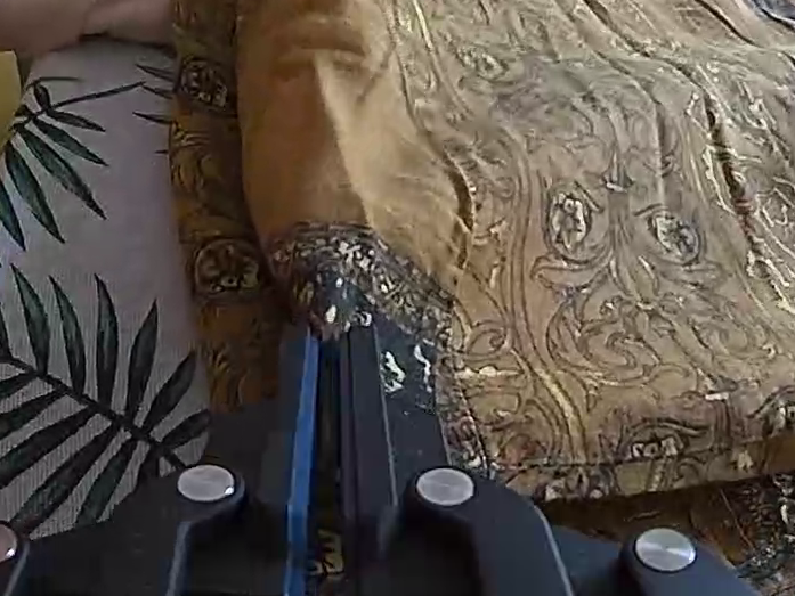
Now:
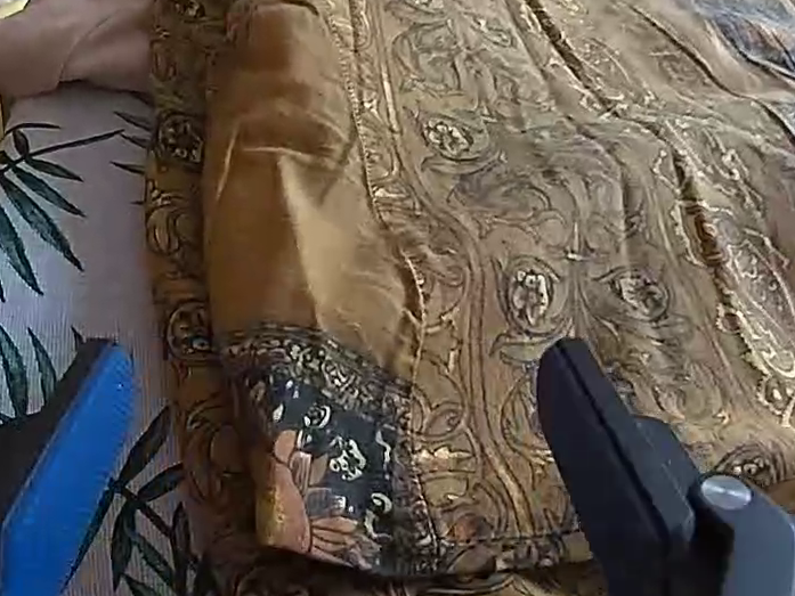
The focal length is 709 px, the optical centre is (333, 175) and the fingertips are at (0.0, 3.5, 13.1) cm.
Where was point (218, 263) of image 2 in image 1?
[255, 179]
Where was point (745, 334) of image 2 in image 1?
[775, 282]
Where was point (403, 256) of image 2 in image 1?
[452, 161]
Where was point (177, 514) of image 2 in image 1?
[202, 459]
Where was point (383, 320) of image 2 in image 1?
[434, 225]
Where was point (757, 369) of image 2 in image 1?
[792, 313]
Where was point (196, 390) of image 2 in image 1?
[225, 328]
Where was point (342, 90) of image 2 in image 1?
[377, 5]
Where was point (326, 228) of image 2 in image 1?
[369, 131]
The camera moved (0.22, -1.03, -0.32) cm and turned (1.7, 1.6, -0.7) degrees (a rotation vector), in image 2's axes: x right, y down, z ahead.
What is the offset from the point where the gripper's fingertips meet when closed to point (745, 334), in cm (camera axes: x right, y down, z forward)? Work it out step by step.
Same point in image 1: (775, 282)
Lens distortion: too large to triangulate
Estimated depth ≈ 18.1 cm
Right of the camera ≈ 12.3 cm
Down from the camera ≈ 4.7 cm
Offset = (right, down, depth) - fingertips = (12.3, 4.7, 18.1) - (0.0, 3.5, 13.1) = (12.3, 1.2, 5.0) cm
Is that point where the fingertips would close? no
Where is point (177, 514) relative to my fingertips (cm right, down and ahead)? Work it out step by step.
Same point in image 1: (202, 459)
Lens distortion: too large to triangulate
Estimated depth ≈ 14.1 cm
Right of the camera ≈ -3.5 cm
Down from the camera ≈ 7.5 cm
Offset = (right, down, depth) - fingertips = (-3.5, 7.5, 14.1) - (0.0, 3.5, 13.1) = (-3.5, 4.0, 1.0) cm
Is that point where the fingertips would close? no
